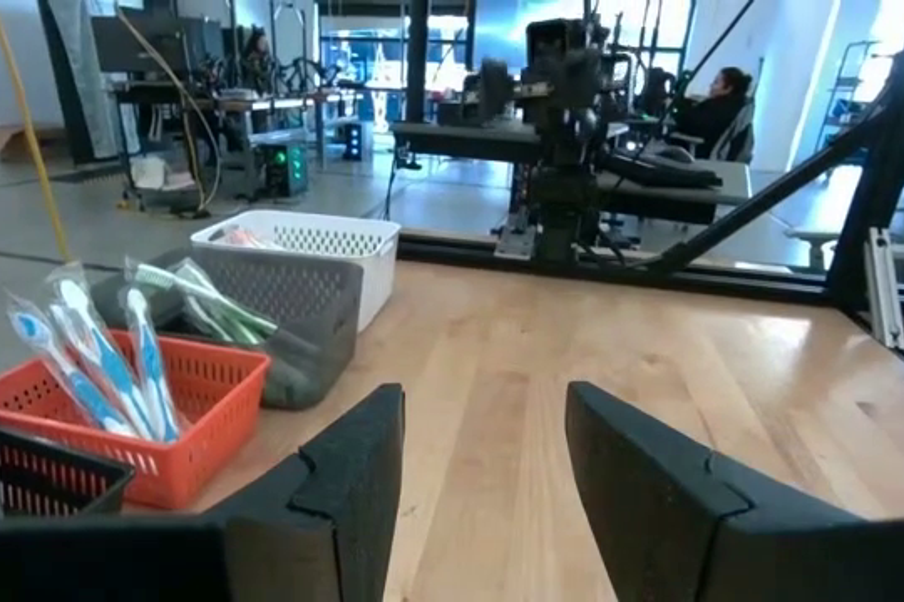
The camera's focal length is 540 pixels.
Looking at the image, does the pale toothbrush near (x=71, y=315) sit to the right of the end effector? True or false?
False.
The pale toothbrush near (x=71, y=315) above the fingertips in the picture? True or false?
True.
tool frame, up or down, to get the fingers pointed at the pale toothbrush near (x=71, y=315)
Down.
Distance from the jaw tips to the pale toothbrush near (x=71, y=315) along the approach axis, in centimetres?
25.6cm.
